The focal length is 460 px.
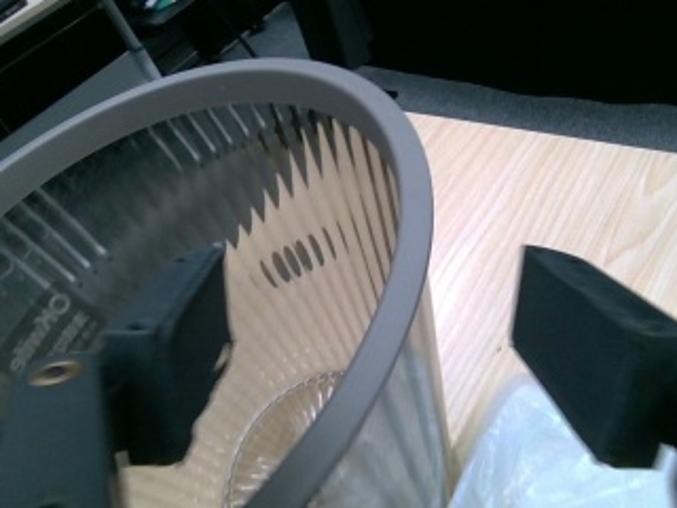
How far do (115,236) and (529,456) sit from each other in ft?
0.83

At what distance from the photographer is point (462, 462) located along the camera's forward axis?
30.8 cm

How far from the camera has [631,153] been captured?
17.10 inches

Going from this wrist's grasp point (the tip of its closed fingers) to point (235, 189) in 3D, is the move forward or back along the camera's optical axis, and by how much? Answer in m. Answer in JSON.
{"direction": "forward", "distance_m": 0.119}

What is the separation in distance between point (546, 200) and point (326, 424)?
16.22 inches

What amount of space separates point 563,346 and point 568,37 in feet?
4.08

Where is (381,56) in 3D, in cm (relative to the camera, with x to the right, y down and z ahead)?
(14.5, -67.0, 155.3)

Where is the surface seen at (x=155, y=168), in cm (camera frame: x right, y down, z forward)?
(-9.1, -4.3, 22.7)

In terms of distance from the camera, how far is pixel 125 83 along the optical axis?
1.83m

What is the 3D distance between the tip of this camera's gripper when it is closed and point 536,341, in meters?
0.04

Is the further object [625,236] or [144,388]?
[625,236]

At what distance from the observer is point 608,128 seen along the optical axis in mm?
1149

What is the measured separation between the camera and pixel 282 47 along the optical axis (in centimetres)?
223.5

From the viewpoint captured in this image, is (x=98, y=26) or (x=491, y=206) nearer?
(x=491, y=206)

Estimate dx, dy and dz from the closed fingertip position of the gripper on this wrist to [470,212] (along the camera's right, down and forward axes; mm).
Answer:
(119, -47, 332)

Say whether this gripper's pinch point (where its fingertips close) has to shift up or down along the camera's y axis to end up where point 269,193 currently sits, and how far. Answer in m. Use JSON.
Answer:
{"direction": "up", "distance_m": 0.038}

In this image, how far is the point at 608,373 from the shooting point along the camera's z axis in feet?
0.24

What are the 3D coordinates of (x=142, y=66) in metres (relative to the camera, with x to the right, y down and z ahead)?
(-0.791, -0.756, 1.832)

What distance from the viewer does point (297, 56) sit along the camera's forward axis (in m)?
2.13

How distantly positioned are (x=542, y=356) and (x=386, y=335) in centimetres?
3.4

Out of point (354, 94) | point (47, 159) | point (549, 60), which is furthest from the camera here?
point (549, 60)

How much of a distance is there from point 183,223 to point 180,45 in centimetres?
235.7

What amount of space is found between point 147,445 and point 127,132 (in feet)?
0.60

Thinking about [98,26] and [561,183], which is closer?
[561,183]

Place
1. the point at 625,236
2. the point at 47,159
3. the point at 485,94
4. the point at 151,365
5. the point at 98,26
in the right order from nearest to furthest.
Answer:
the point at 151,365 → the point at 47,159 → the point at 625,236 → the point at 485,94 → the point at 98,26

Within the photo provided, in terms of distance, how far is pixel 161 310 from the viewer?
7.5cm

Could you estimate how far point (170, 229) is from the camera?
0.24m
